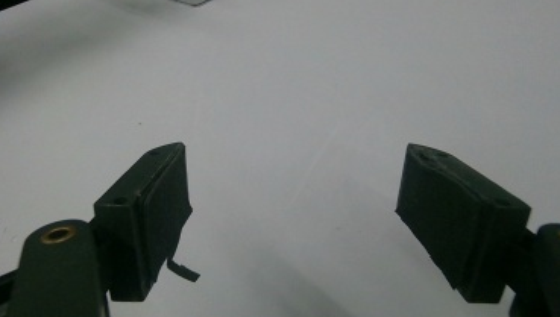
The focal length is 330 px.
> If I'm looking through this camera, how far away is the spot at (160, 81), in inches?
10.4 in
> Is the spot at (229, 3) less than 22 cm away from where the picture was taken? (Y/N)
N
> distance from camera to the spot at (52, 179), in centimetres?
20.2 cm
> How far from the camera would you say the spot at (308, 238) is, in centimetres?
15.7 cm
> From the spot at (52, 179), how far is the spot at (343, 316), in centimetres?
19.1 cm
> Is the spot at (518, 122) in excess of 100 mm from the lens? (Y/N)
Y
